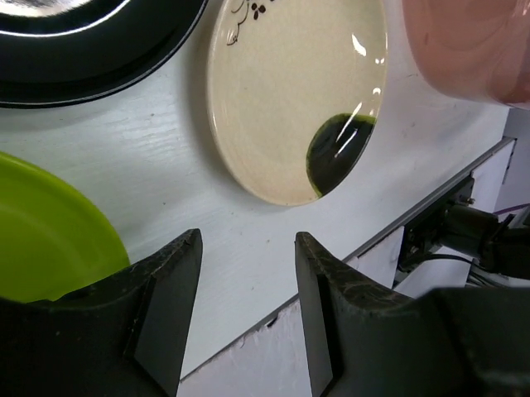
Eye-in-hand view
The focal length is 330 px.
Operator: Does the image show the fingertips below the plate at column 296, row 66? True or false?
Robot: true
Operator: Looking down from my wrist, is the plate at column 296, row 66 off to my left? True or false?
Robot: false
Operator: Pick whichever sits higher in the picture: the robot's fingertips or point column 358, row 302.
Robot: the robot's fingertips
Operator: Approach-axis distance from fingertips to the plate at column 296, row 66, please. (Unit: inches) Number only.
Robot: 4.3
